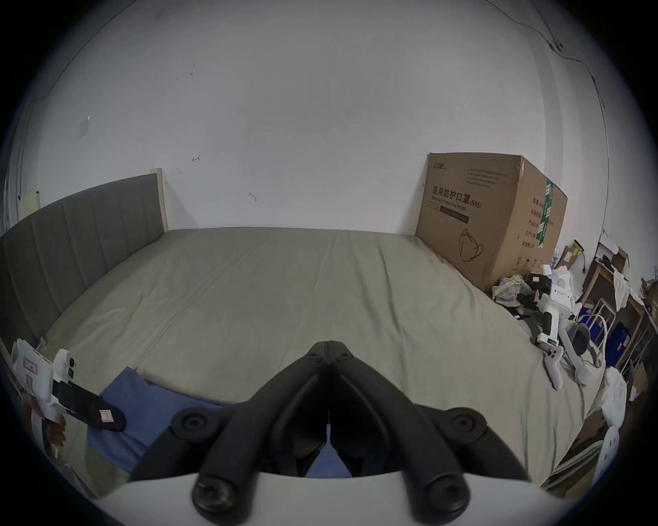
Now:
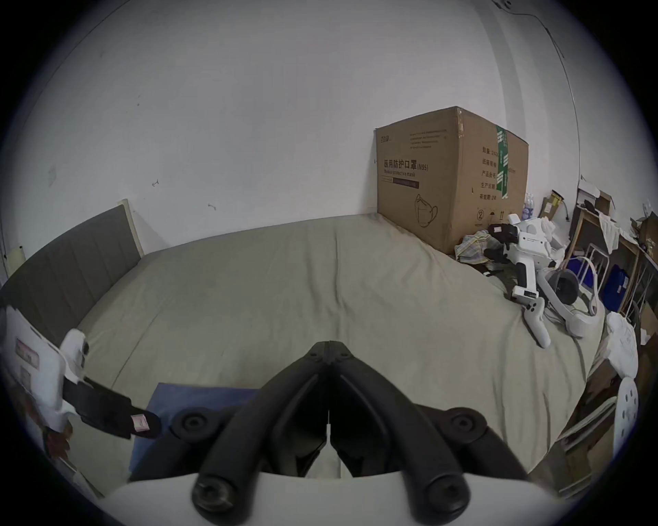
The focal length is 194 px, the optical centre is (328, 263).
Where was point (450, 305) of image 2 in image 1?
[490, 343]
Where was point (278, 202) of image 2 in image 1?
[322, 206]
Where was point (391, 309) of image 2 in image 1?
[444, 340]
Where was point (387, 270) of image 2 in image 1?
[436, 300]
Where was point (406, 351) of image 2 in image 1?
[459, 382]
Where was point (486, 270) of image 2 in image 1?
[517, 314]
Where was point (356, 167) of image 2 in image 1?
[405, 187]
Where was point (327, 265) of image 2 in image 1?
[379, 285]
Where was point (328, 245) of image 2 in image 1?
[375, 263]
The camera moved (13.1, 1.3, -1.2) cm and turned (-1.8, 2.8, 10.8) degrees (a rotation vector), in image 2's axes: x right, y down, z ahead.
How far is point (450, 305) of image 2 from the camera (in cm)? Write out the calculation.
In image 1: (490, 343)
Lens distortion: too large to triangulate
Depth ≈ 37.1 cm
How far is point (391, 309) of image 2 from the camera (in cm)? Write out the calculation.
In image 1: (444, 340)
Lens distortion: too large to triangulate
Depth ≈ 38.4 cm
